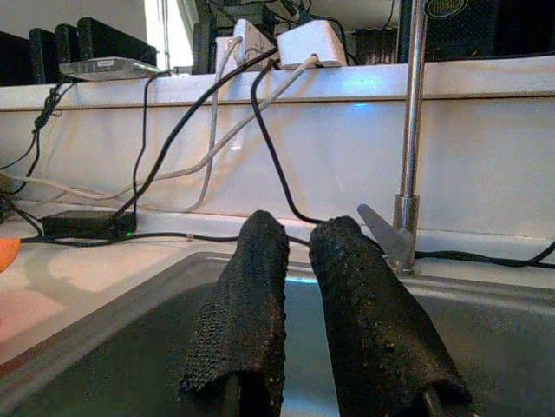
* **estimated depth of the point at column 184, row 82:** 47.5 centimetres
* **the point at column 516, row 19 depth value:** 42.0 centimetres
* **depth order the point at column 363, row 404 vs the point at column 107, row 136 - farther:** the point at column 107, row 136
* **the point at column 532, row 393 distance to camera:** 32.1 centimetres
